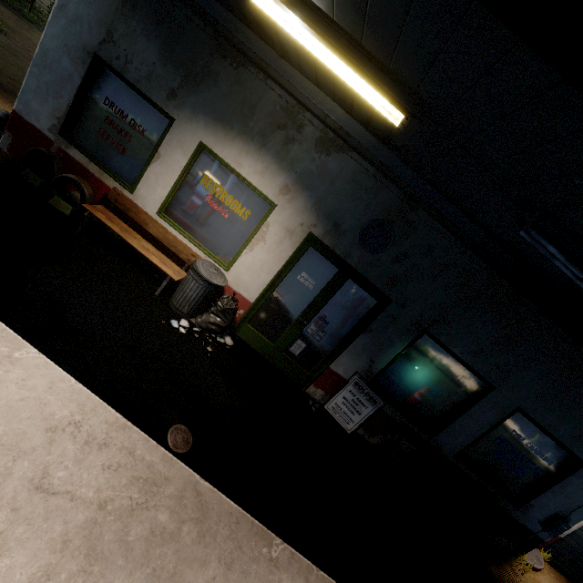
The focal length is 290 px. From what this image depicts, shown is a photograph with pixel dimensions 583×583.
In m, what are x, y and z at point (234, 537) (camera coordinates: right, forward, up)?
(-0.53, 2.73, -2.31)

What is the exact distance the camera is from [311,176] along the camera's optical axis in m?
4.98

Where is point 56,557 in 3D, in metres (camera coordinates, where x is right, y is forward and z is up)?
(-1.54, 1.92, -1.75)

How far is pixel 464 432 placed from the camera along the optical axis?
568 centimetres

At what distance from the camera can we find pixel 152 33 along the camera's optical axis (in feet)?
15.8

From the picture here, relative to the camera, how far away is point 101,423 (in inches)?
108

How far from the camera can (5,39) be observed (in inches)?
473

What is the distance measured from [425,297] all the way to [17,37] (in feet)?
70.1

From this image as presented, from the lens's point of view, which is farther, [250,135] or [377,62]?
[250,135]

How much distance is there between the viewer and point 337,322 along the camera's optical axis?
221 inches

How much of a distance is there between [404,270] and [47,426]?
5.06 m

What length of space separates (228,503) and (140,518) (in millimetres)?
866

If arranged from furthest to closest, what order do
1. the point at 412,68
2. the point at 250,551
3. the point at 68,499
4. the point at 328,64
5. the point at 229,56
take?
1. the point at 229,56
2. the point at 328,64
3. the point at 250,551
4. the point at 412,68
5. the point at 68,499

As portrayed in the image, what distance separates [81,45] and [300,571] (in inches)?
323

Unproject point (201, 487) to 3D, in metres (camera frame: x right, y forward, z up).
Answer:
(-0.89, 2.89, -1.95)

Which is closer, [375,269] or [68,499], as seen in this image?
[68,499]

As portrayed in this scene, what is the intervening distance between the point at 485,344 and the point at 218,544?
16.6 feet

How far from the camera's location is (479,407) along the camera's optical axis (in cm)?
552

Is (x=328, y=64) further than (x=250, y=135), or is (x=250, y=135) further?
(x=250, y=135)

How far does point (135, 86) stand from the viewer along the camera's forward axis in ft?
16.5

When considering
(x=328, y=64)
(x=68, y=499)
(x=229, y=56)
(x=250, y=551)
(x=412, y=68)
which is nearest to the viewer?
(x=68, y=499)

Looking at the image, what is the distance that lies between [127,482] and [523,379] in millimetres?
6254

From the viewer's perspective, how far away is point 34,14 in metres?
22.3
